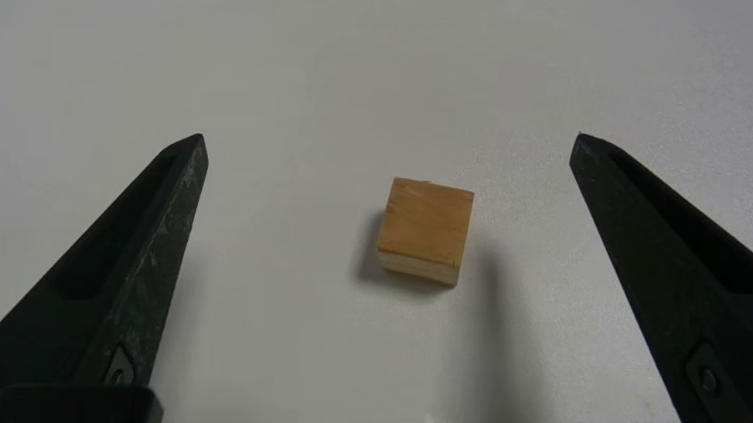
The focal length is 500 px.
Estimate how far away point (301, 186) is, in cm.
19.0
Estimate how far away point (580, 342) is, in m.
0.158
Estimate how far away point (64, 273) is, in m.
0.077
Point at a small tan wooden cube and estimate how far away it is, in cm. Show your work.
Pixel: (429, 208)
Endpoints: (414, 274), (434, 184)
Apparent size = √((434 − 414)² + (274 − 184)²) = 92 px
Real size ≈ 3.0 cm
Distance = focal length × real size / apparent size = 500 × 3.0 / 92 = 16.3 cm
